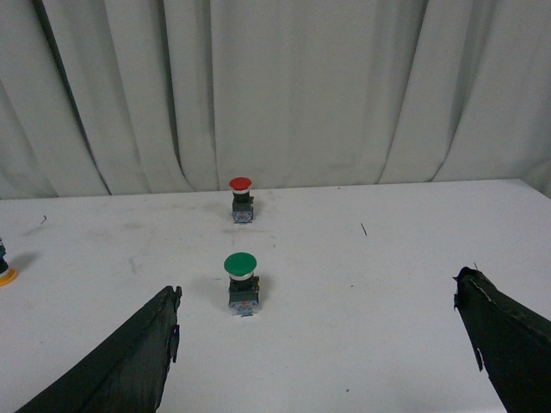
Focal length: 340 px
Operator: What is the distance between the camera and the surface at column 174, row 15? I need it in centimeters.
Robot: Depth: 51.0cm.
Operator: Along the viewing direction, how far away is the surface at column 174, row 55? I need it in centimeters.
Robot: Roughly 54.3cm.
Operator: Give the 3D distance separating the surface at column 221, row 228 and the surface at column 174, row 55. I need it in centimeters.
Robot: Roughly 29.2cm in a straight line.
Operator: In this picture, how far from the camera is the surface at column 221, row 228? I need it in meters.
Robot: The depth is 0.596m.
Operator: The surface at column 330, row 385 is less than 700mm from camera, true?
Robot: yes
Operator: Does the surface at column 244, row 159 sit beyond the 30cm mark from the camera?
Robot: yes
